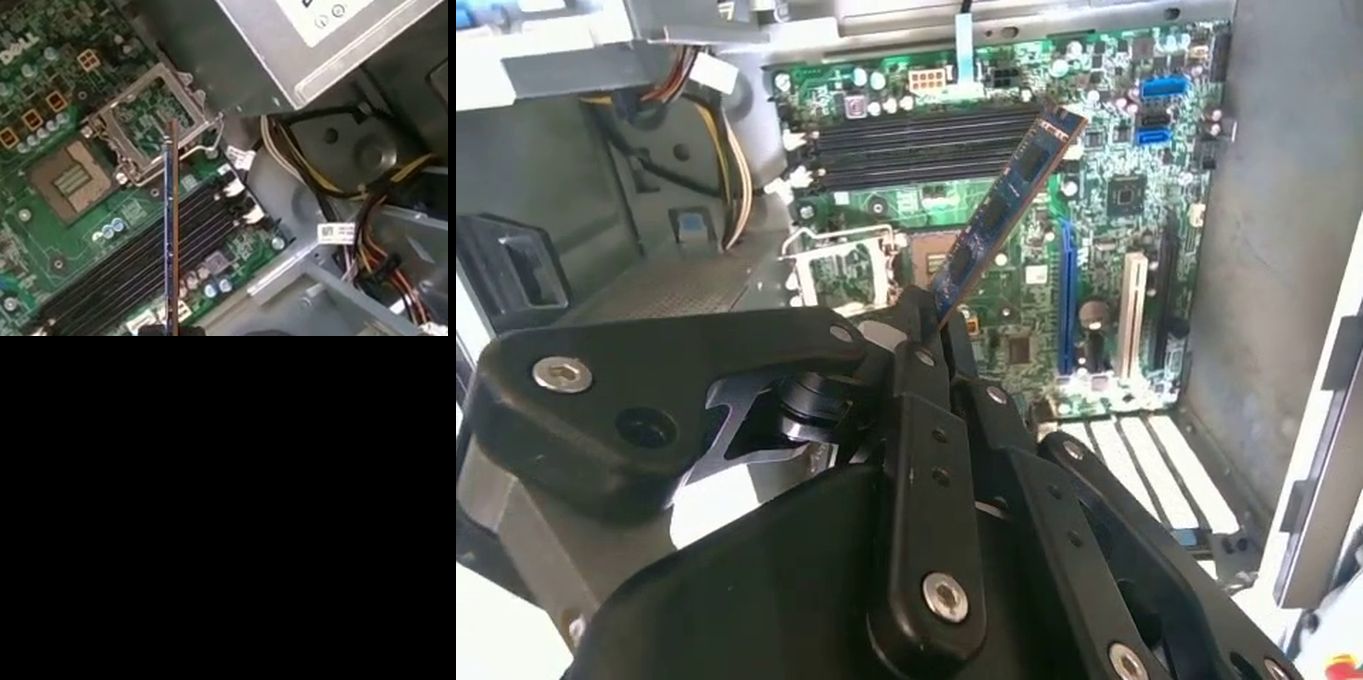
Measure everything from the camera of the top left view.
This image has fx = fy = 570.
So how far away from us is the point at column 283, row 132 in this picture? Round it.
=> That's 37 cm.
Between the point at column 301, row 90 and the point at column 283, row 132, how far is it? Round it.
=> About 15 cm.
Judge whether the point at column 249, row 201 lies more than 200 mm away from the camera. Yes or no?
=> yes
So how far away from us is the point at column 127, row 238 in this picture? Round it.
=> 35 cm, roughly.
